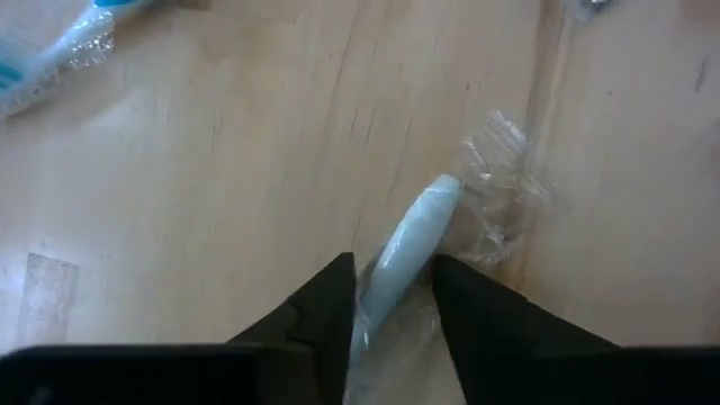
**Find which of the spot at <642, 52> and the spot at <309, 306> lies farther from the camera. Answer in a sentence.**
The spot at <642, 52> is more distant.

**Give me the depth of the spot at <622, 212>. A rough figure will do. Tell me briefly.**
Depth: 10cm.

**For the log: distance between the spot at <642, 52> and the spot at <359, 50>? A rough figure will do. Tell me briefly.**
8cm or so.

**What is the Euclidean distance between the spot at <309, 306> and the spot at <525, 64>? A rough figure will do. Answer in a sentence.**
It's about 9cm.

**What is the depth value of the spot at <525, 64>? A rough figure will do. Answer in a sentence.**
The camera is 10cm from the spot at <525, 64>.

**How far is the spot at <414, 340> away from the spot at <371, 168>? A rough figure will do. Tell me briefly.**
Best guess: 5cm.

**What distance separates the spot at <371, 168> from the camera? A rough figure will do. Answer in a sentence.**
I'd estimate 11cm.

**Let me know the depth of the spot at <414, 340>. A rough figure will do. Tell me briefly.**
Looks like 11cm.

